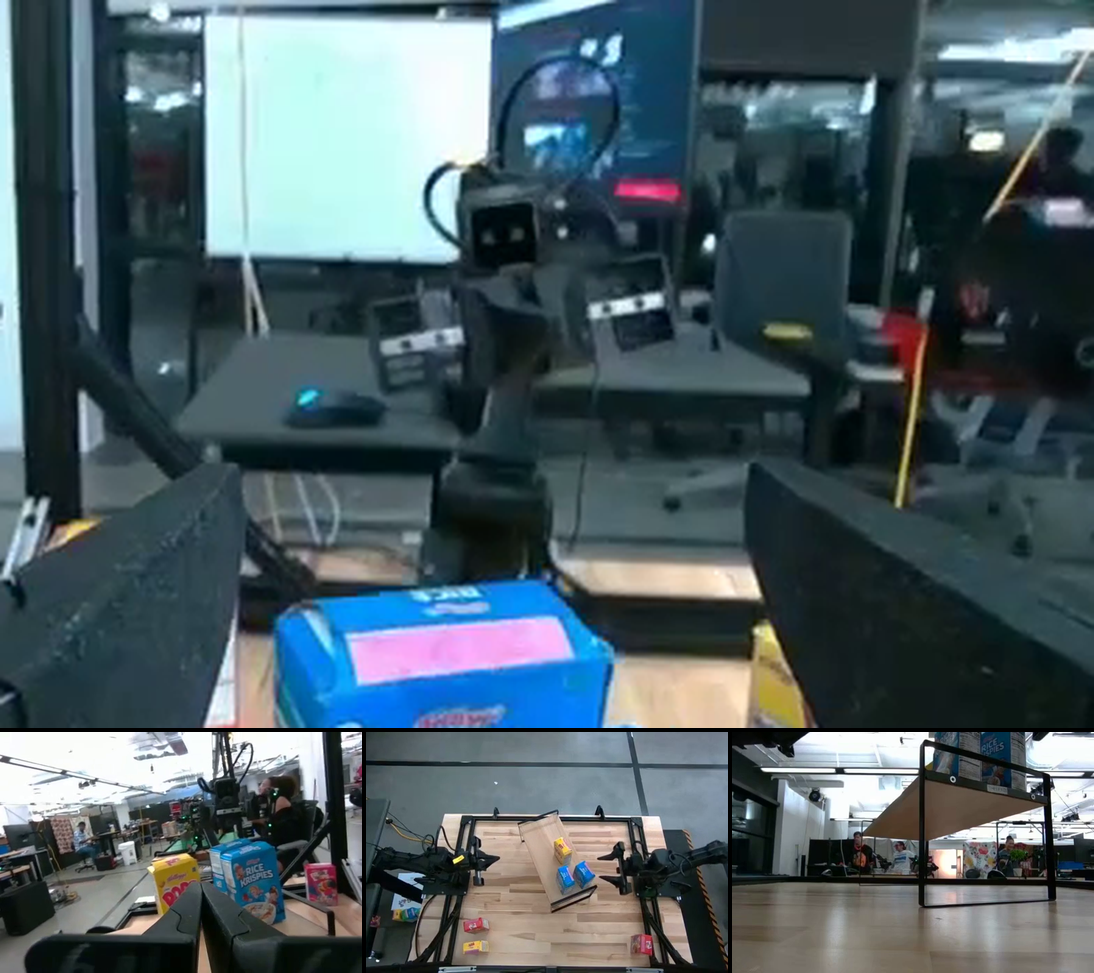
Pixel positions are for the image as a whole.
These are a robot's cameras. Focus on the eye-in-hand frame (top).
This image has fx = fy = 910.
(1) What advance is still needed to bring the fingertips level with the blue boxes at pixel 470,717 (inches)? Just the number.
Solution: 2.8
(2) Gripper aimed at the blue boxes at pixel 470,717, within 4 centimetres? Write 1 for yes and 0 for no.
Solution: 0
